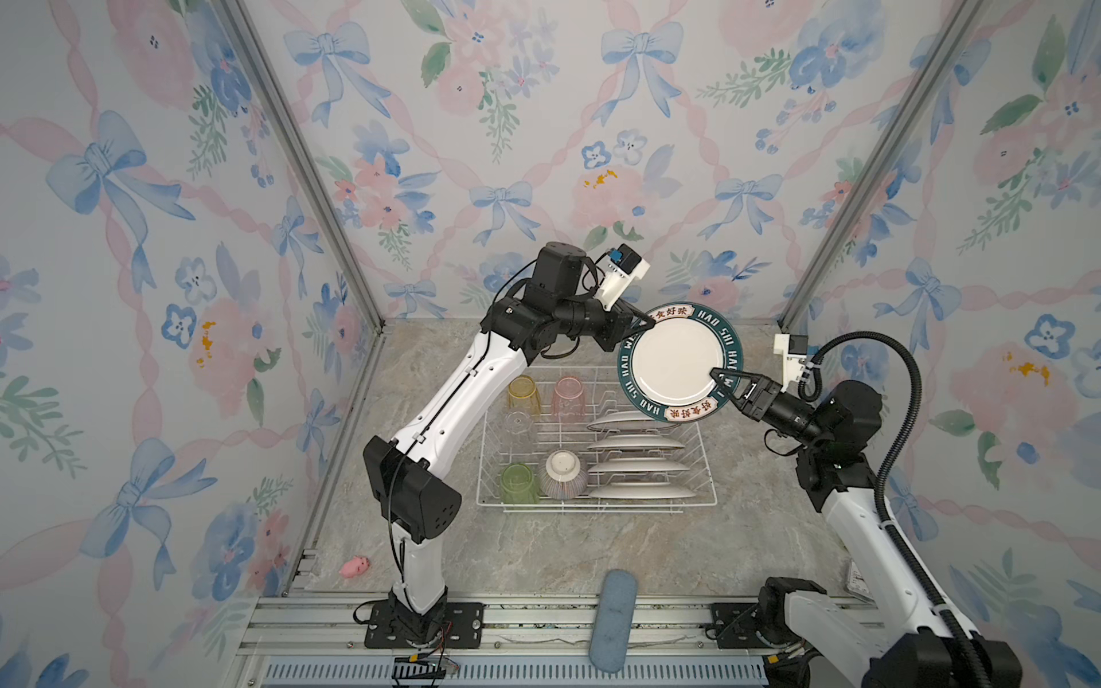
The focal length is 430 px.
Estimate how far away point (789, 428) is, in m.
0.638
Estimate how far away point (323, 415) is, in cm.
99.4
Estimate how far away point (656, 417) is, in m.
0.713
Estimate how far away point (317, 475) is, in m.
0.979
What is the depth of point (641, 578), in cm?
80.9
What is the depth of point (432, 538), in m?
0.515
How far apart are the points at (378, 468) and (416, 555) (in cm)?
15.3
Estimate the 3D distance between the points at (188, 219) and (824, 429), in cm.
95.0
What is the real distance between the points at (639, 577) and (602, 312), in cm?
51.9
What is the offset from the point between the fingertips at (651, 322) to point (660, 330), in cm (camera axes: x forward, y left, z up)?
0.1, -1.6, -1.3
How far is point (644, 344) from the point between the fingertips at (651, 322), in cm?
3.8
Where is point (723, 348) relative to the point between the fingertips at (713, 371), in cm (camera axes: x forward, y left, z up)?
-1.2, -1.2, 3.7
